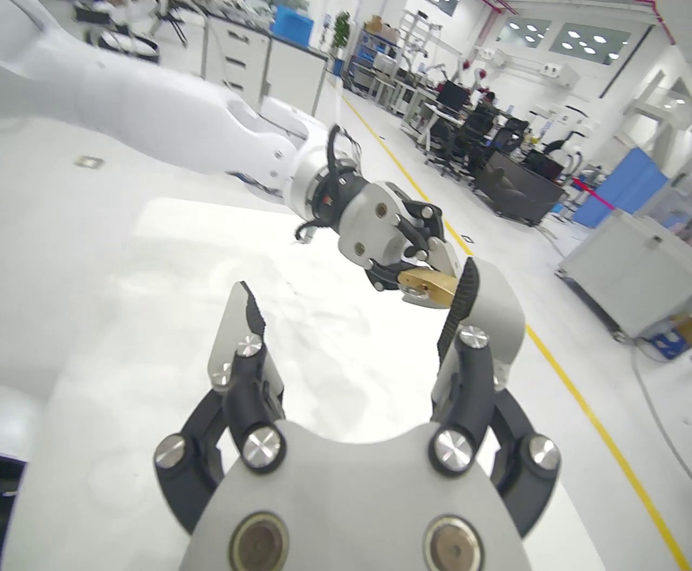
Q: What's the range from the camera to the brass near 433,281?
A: I'd estimate 18.5 cm.
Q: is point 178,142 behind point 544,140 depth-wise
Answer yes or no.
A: no
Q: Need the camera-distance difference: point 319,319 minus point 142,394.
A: The gap is 14.8 cm.
